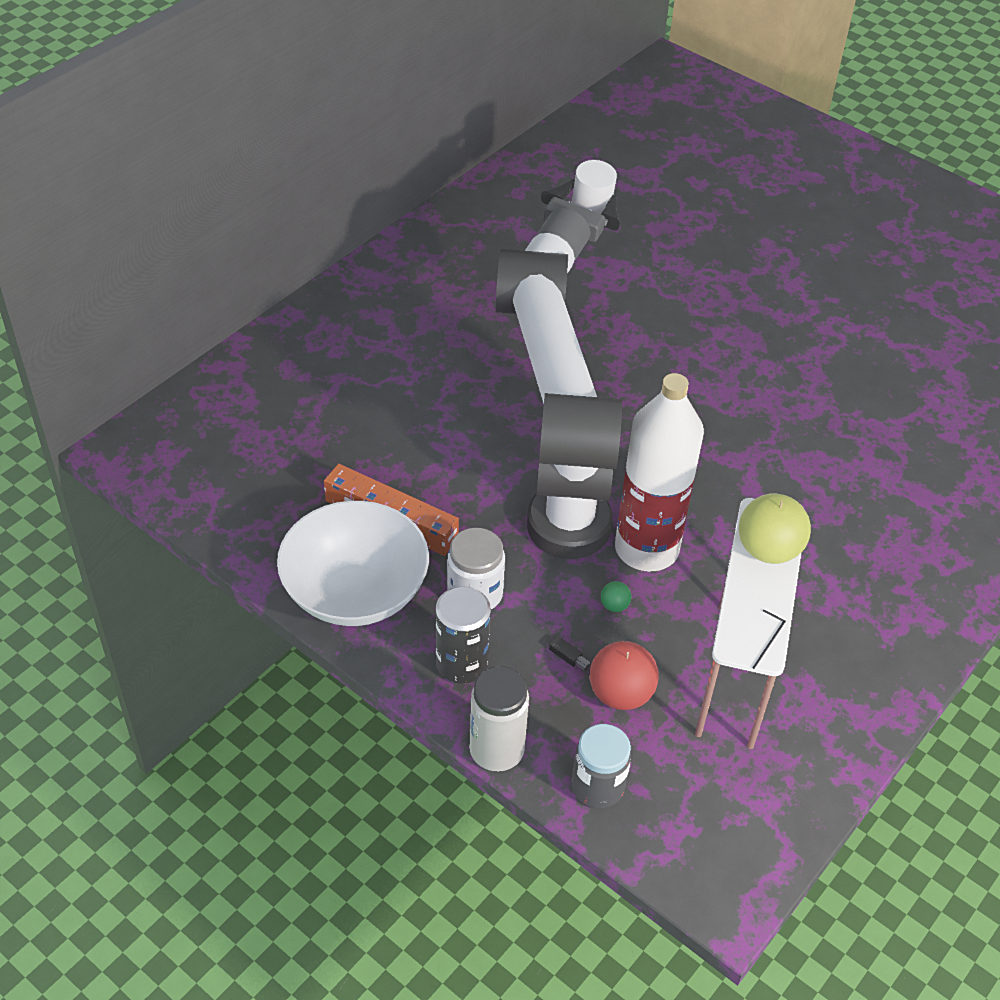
> Guess how far the box near (380, 493) is from the lens. (Unit: feet) Answer in JSON.
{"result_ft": 6}
> Less than 14 ft between the lens and the bowl near (353, 562)? Answer in JSON.
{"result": true}
> How far apart are the box near (380, 493) and the can near (462, 634) in real space, point to point, in feet? Answer in JSON.
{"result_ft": 1}
> What's the distance to the surface at (584, 798) from the camera position, in feet? Answer in JSON.
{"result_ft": 6}
> What's the camera's distance to the bottle near (659, 478), in feet? Answer in JSON.
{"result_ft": 6}
> How far back from the lens is the can near (462, 634), in feet? Answer in JSON.
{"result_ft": 6}
> How far back from the lens is the surface at (511, 825), in feet? Answer in JSON.
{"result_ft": 9}
> So how far away from us is the surface at (669, 510) in this picture, in feet? Answer in JSON.
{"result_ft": 6}
